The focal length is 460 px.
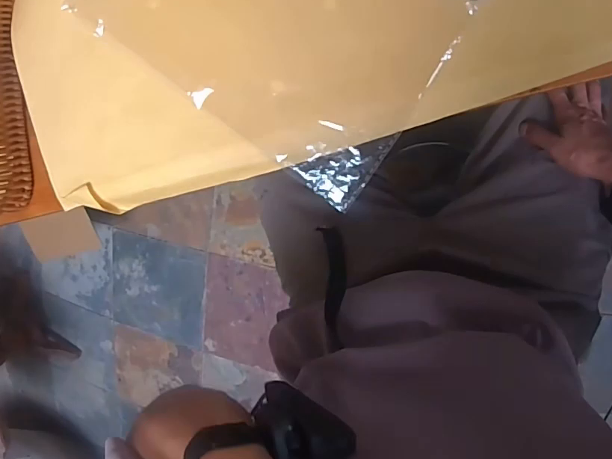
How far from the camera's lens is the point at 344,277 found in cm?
47.6

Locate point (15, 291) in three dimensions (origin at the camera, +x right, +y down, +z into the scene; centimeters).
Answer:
(-97.5, 25.1, 133.3)

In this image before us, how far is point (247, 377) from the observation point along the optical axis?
1.215m

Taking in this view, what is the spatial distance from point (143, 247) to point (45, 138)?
91.1cm

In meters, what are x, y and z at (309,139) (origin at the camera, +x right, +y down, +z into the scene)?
(0.002, -0.054, 0.273)

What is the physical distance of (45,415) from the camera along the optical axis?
144.6 centimetres

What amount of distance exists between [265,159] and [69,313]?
129.8 cm

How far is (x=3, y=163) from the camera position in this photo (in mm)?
301

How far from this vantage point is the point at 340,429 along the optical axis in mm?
236

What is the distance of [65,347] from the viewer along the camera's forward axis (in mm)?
1336

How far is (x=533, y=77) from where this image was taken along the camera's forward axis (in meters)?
0.233

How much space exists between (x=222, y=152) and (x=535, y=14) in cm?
21.2

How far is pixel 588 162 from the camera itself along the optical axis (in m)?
0.409

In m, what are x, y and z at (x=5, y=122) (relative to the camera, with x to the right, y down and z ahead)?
(-0.238, -0.076, 0.300)

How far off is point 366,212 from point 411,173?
1.710 ft

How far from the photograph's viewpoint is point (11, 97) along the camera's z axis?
0.305 m
